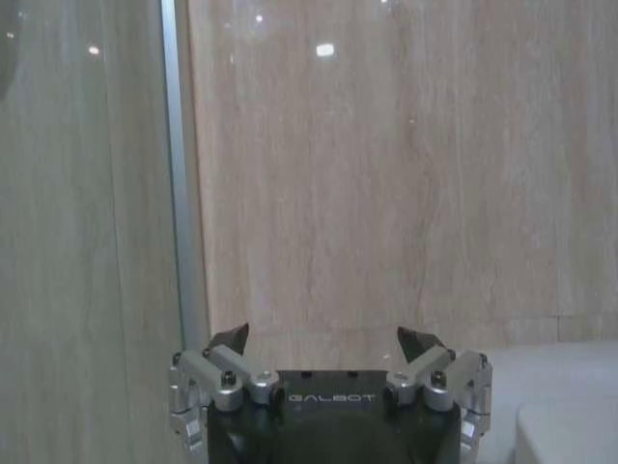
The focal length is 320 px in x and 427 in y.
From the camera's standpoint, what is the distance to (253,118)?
0.496 metres

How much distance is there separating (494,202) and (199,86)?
18.75 inches

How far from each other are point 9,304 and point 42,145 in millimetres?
220

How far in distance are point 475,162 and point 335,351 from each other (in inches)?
11.55

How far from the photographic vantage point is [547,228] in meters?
0.438

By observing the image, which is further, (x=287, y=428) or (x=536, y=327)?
(x=536, y=327)

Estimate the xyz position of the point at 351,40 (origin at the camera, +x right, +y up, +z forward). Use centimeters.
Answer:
(6.3, 23.7, 48.6)

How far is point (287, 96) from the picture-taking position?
1.615 ft

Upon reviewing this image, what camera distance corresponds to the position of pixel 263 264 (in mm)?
482

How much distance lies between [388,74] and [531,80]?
20.6cm

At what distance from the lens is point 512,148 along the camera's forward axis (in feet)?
1.468

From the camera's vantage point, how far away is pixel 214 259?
0.490 meters

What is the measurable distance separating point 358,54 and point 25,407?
73.8 centimetres

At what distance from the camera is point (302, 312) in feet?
1.548

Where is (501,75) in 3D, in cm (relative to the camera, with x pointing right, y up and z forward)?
(28.3, 18.4, 45.5)

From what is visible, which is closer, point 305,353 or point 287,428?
point 287,428

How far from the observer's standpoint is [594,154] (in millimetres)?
432

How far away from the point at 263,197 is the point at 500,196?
352 mm

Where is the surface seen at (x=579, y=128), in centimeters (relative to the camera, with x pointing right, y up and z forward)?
(38.3, 12.1, 43.6)

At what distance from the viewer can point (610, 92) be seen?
1.419 ft
